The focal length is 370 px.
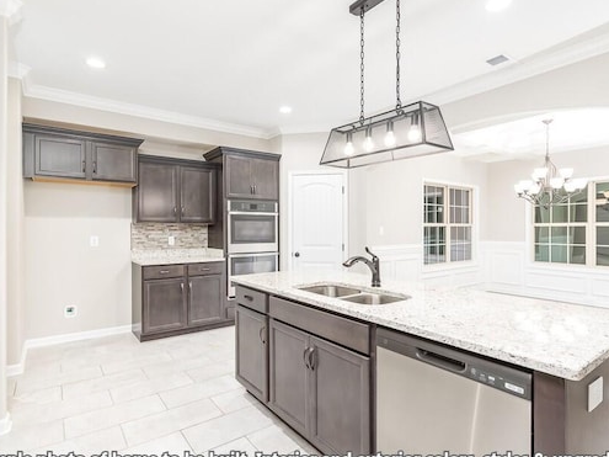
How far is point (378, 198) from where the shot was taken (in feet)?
18.3

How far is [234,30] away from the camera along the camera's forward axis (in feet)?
9.40

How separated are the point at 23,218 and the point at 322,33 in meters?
3.68

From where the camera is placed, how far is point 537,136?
5463 mm

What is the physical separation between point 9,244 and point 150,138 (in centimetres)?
199

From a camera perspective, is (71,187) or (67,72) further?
(71,187)

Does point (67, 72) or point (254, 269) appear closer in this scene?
point (67, 72)

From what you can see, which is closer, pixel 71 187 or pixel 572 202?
pixel 71 187

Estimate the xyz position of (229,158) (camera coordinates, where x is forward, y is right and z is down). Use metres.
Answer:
(4.93, -0.96, -0.92)

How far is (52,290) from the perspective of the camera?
14.6 ft

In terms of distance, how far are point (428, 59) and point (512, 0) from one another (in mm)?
926

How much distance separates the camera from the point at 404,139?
83.3 inches

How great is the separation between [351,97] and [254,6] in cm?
192

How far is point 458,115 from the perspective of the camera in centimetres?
377

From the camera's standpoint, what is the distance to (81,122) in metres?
4.40

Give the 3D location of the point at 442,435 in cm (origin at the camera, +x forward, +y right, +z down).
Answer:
(142, 55, 82)

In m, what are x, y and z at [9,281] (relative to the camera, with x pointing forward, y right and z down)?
(3.55, -2.62, 0.47)

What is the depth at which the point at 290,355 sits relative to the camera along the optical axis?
2.37m

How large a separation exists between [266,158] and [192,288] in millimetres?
1988

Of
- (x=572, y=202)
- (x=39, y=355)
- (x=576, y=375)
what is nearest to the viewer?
(x=576, y=375)

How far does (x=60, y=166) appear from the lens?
4.17 metres

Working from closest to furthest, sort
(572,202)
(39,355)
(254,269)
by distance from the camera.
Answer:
(39,355)
(254,269)
(572,202)

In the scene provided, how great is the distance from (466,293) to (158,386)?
8.67 feet
